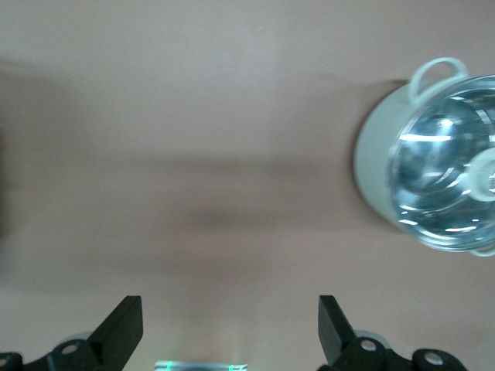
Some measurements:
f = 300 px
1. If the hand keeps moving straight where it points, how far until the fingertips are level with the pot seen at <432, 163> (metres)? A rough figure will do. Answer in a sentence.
The fingertips would draw even with the pot seen at <432, 163> after a forward move of 0.32 metres.
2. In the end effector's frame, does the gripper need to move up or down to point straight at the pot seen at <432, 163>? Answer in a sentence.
In the end effector's frame, the vertical direction toward the pot seen at <432, 163> is up.
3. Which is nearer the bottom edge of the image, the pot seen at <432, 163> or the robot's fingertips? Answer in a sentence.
The robot's fingertips are closer to the bottom edge than the pot seen at <432, 163>.
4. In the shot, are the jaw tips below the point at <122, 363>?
No.
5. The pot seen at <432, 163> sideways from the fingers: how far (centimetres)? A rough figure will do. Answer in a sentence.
The arm's lateral step to align the jaws with the pot seen at <432, 163> is 30 centimetres to the right.
